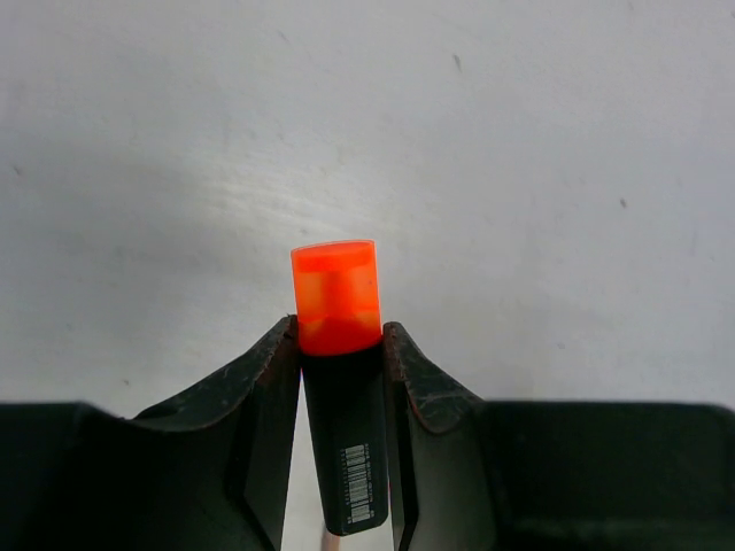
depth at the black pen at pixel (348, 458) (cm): 5
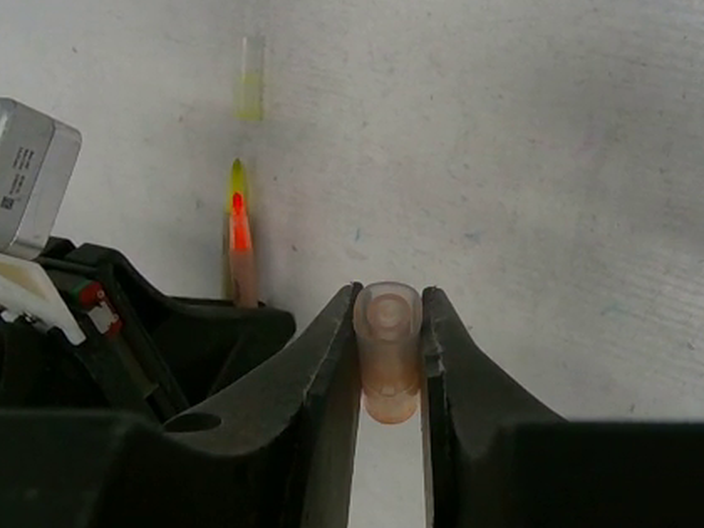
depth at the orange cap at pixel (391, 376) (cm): 13
